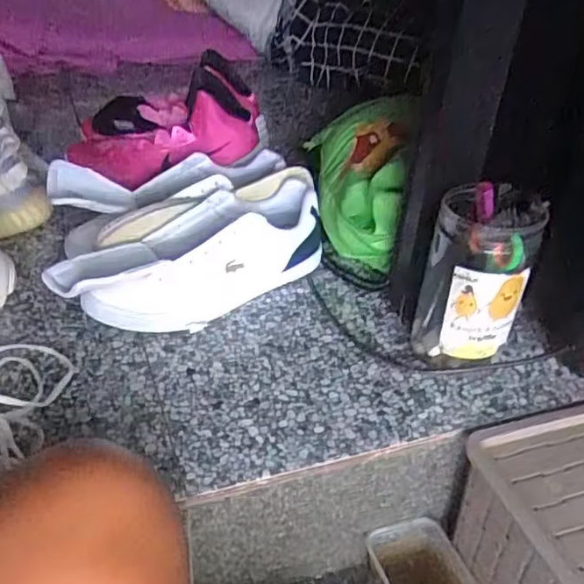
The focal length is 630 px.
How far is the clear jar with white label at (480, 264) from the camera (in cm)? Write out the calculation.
Opposite edges: (503, 183), (448, 366)
Real size ≈ 18.0 cm
Size in the image = √((503 - 448)² + (366 - 183)²) = 191 px
Distance = focal length × real size / size in the image = 630 × 18.0 / 191 = 59.4 cm
